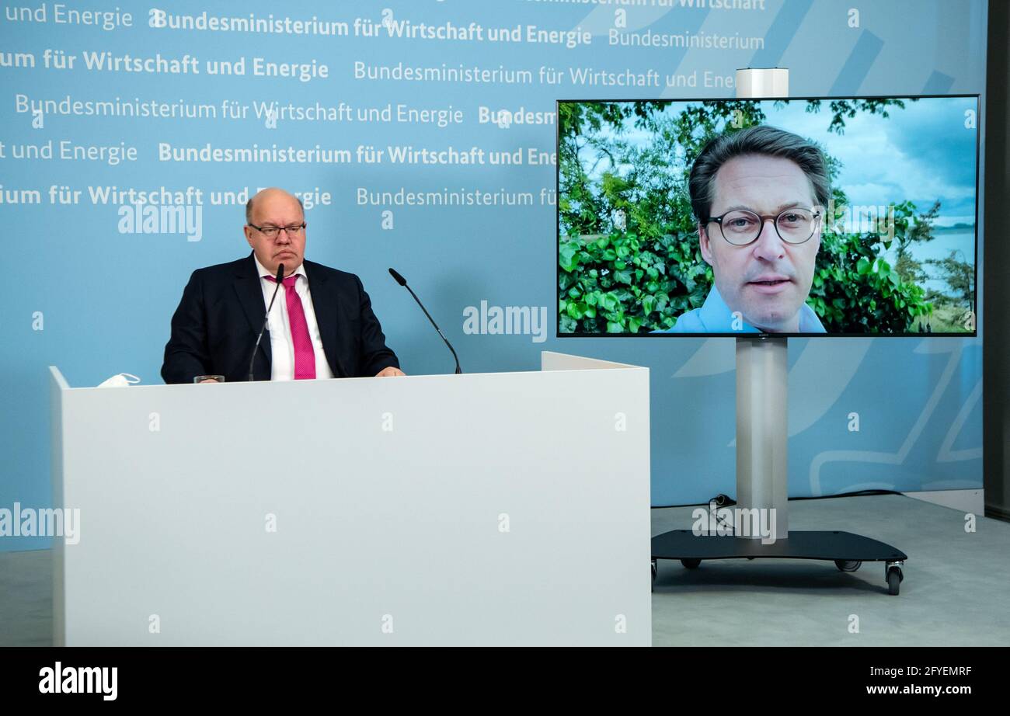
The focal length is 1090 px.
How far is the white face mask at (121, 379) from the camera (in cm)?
259.2
